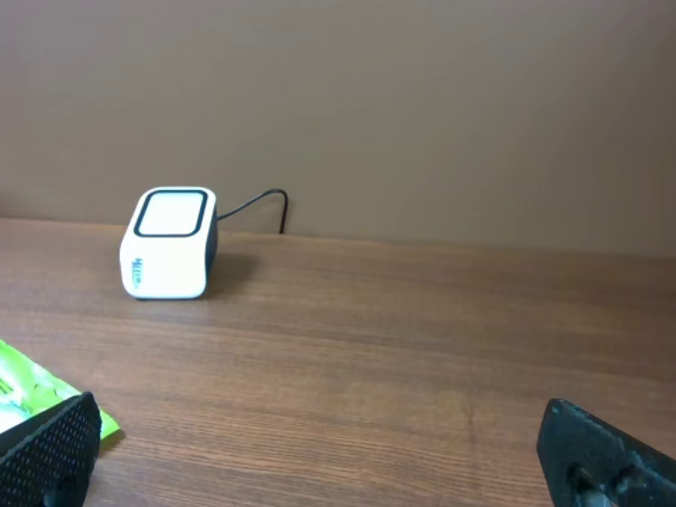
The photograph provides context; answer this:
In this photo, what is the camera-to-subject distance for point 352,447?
31.6cm

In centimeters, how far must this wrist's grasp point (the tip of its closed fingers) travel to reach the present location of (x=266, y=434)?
25.2

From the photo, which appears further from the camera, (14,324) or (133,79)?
(133,79)

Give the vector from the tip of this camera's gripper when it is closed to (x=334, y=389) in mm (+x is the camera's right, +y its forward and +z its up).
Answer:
(1, 272, -74)

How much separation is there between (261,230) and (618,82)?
472 mm

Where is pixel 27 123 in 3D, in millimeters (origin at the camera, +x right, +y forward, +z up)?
(-433, 613, 182)

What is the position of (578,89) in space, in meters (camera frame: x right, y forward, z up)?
(0.273, 0.527, 0.187)

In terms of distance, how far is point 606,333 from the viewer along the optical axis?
45.2cm

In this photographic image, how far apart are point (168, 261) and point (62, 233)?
0.278 meters

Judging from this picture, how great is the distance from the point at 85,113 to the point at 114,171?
84 millimetres

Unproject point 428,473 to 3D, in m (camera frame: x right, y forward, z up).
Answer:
(0.059, 0.299, -0.143)

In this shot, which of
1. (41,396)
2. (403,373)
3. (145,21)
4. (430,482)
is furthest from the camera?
(145,21)

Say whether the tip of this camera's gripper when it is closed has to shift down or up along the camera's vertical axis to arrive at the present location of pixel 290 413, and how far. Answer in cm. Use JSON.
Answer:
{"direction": "down", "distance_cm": 8.6}

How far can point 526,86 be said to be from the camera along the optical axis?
531 millimetres

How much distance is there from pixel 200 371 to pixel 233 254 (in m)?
0.225

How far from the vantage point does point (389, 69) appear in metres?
0.538

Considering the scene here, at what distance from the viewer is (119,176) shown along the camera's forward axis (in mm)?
635

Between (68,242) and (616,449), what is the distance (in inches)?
26.42

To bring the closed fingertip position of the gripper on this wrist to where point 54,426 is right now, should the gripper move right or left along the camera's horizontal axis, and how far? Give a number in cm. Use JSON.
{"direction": "left", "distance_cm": 4.6}

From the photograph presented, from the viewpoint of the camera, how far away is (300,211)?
2.071 ft

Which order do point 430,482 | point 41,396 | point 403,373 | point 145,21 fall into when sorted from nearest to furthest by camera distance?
point 430,482, point 41,396, point 403,373, point 145,21

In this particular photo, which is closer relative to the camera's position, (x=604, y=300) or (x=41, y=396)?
(x=41, y=396)

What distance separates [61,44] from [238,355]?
471 mm

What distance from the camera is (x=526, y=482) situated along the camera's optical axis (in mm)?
296

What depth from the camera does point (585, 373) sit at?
39.4cm

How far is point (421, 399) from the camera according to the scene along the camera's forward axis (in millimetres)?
360

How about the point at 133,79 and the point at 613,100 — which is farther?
the point at 133,79
